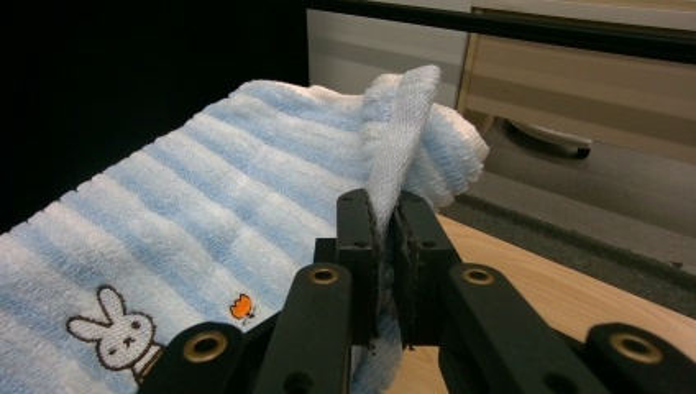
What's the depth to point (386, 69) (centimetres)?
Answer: 142.2 centimetres
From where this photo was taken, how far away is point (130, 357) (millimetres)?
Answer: 106 millimetres
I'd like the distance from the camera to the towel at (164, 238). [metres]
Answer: 0.132 metres
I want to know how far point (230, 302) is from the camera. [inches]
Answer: 4.7 inches
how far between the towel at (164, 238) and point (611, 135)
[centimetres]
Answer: 136.8 centimetres
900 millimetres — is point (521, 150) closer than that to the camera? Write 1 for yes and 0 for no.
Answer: 0
